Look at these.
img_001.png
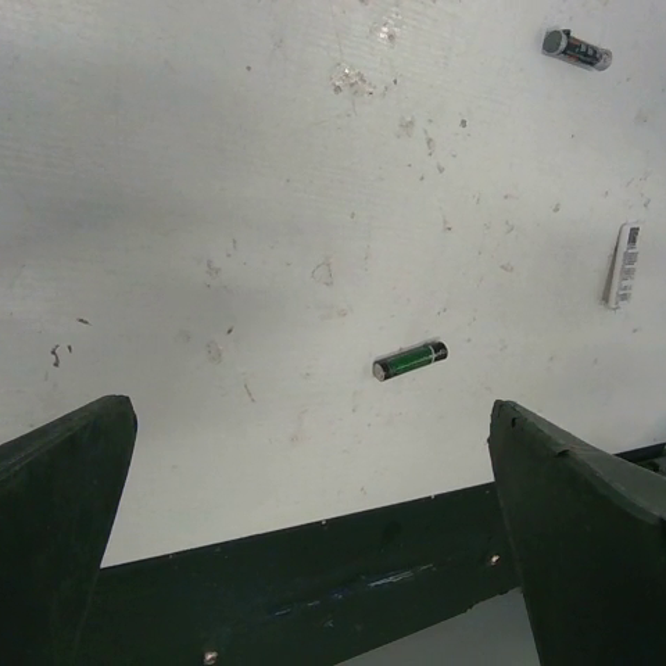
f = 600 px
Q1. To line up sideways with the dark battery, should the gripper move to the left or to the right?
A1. Right.

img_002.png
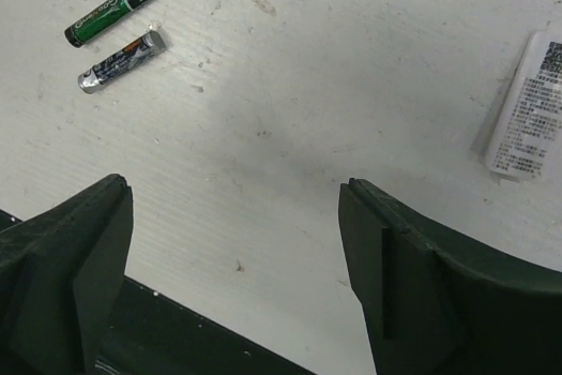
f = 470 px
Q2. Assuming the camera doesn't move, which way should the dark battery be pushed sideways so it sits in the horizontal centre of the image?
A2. Right.

